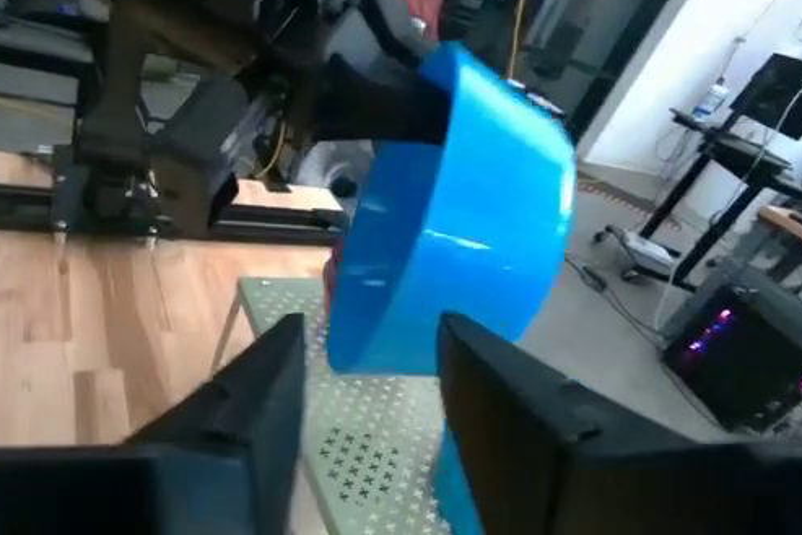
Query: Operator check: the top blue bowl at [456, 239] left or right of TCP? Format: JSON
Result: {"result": "right"}
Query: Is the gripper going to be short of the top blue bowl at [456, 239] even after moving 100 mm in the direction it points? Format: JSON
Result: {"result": false}
